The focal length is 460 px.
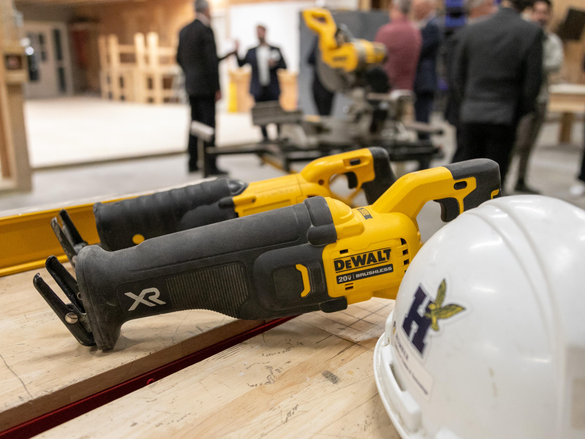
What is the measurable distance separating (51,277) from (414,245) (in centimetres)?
129

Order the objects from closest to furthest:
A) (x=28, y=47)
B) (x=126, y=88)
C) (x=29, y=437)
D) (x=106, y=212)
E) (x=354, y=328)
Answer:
(x=29, y=437), (x=354, y=328), (x=106, y=212), (x=28, y=47), (x=126, y=88)

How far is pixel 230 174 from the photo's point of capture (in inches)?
198

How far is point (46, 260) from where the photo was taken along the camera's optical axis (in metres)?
1.14

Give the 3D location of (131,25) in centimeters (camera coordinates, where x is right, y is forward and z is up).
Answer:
(-511, 1472, 615)

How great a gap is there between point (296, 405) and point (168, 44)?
46.9 ft

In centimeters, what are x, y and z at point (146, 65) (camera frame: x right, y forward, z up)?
(-406, 1285, 425)

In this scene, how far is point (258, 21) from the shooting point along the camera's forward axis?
11.2 meters

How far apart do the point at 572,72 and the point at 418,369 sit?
1116 centimetres

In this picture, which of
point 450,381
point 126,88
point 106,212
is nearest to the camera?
point 450,381

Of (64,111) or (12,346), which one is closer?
(12,346)

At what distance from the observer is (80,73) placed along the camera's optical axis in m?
16.3

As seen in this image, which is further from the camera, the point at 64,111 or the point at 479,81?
the point at 64,111

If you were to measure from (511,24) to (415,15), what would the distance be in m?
2.80

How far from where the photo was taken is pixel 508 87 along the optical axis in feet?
10.4

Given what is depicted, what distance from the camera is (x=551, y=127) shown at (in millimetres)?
9789

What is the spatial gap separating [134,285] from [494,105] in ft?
9.58

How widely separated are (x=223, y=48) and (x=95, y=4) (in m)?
6.29

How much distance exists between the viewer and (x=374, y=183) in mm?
1765

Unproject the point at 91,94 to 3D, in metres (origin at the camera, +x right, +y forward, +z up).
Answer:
(-6.74, 15.54, 4.18)

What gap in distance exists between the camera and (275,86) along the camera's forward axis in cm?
653

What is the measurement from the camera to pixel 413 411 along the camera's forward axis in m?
0.84

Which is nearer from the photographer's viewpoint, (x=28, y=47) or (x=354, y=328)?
(x=354, y=328)
